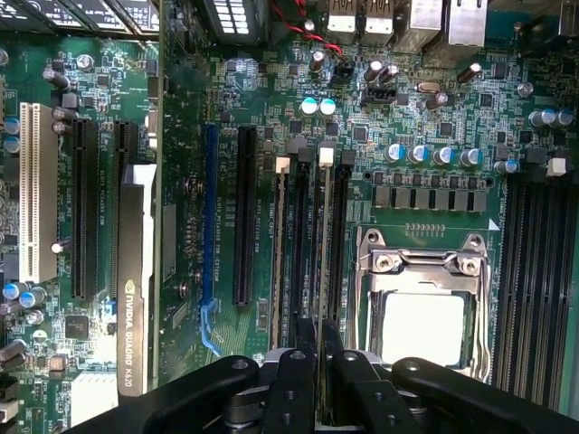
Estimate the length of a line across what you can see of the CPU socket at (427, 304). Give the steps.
Physical size ≈ 6.7 cm
Opposite edges: (368, 302), (489, 307)
Size in the image = sqrt((489 - 368)^2 + (307 - 302)^2) = 121 px
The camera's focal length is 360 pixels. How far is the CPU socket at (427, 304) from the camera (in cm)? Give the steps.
Depth = focal length * physical size / size in the image = 360 * 6.7 / 121 = 19.9 cm
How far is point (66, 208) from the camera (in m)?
0.18
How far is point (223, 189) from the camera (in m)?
0.18
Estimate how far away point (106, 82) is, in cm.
17.9
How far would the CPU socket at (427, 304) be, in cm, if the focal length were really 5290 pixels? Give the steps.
Depth = focal length * physical size / size in the image = 5290 * 6.7 / 121 = 292.9 cm
